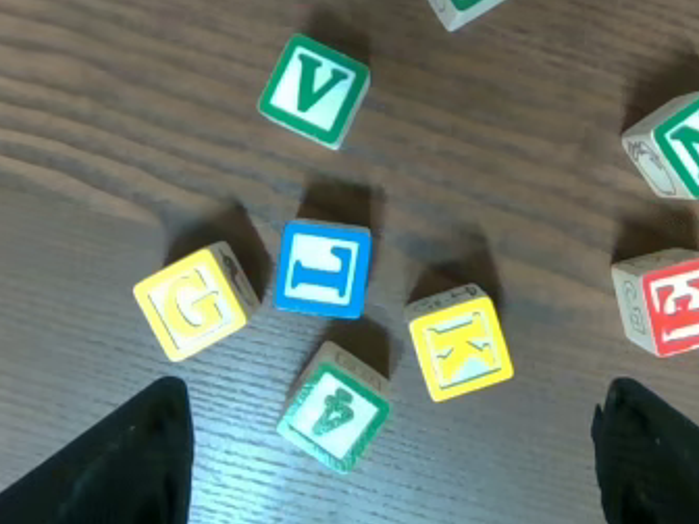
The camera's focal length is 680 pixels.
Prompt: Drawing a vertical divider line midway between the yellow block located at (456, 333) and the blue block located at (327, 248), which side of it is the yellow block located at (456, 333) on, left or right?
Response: Right

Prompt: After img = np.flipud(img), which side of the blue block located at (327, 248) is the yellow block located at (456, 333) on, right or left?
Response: Right

